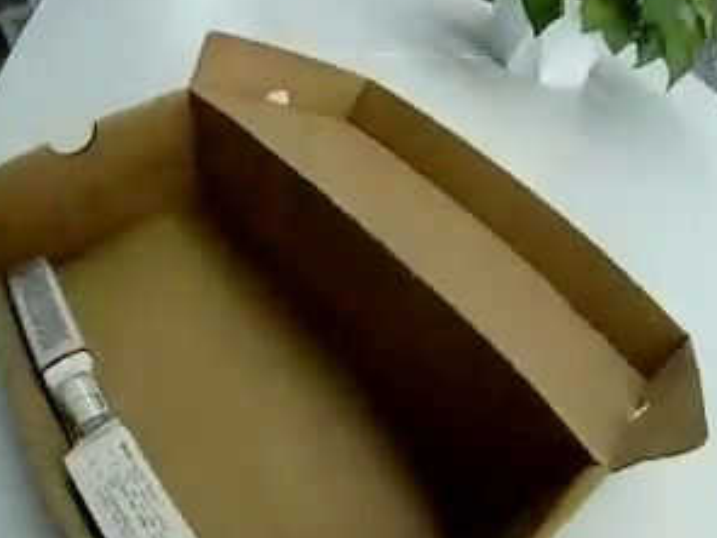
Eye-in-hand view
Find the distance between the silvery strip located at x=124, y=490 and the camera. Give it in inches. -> That's 5.8 inches.
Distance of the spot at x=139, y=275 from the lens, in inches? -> Around 11.5 inches.
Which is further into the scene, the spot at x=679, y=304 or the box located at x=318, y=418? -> The spot at x=679, y=304, it's more distant.
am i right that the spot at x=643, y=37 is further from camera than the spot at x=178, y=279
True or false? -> True.
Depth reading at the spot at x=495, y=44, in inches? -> Approximately 23.6 inches.
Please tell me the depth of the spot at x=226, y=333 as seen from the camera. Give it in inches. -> Estimated at 10.7 inches.
